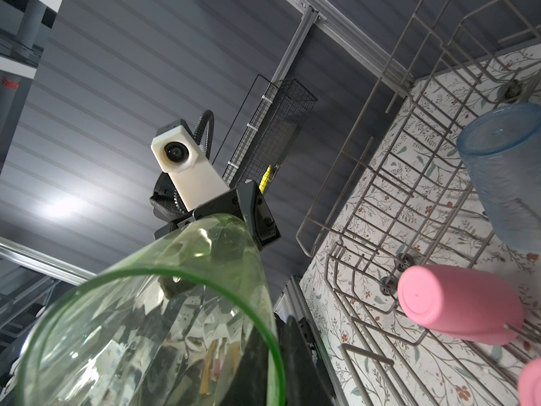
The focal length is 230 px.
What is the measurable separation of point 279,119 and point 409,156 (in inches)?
14.76

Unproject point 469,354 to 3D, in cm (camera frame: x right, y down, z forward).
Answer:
(26.8, 18.9, 29.9)

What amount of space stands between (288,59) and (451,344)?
2.345ft

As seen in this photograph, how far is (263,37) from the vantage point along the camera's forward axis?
658 mm

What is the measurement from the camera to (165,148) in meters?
0.207

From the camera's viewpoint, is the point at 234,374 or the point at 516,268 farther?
the point at 516,268

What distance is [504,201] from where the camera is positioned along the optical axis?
23.0cm

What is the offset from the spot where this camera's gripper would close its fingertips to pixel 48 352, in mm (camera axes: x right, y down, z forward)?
(-74, -5, -21)

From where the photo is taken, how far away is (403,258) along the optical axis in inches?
17.27

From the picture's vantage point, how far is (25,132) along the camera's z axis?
2.103 feet

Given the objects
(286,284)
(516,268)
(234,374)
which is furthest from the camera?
(286,284)

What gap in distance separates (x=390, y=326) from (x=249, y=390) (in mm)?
455

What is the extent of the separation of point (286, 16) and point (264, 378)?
810 millimetres

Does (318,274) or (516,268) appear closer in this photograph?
(516,268)

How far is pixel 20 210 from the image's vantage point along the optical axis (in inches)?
27.02

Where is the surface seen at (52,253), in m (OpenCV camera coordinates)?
(-0.671, 0.145, 0.725)

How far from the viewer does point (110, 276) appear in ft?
0.224

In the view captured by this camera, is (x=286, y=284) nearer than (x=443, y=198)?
No

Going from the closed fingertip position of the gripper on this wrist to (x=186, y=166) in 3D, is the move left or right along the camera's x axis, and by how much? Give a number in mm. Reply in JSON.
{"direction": "left", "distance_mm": 82}

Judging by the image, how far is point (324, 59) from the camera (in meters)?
0.693

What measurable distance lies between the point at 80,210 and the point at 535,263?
1005mm

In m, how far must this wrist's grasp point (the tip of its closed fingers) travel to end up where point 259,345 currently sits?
0.023

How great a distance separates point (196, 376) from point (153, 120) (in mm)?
718

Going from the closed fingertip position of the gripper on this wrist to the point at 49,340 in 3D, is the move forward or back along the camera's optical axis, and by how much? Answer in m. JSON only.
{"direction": "back", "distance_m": 0.022}

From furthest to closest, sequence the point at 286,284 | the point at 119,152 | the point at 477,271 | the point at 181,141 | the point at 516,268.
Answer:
the point at 286,284 > the point at 119,152 > the point at 516,268 > the point at 477,271 > the point at 181,141

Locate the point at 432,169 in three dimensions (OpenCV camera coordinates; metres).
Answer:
(0.353, -0.069, 0.482)

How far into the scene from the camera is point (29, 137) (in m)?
0.645
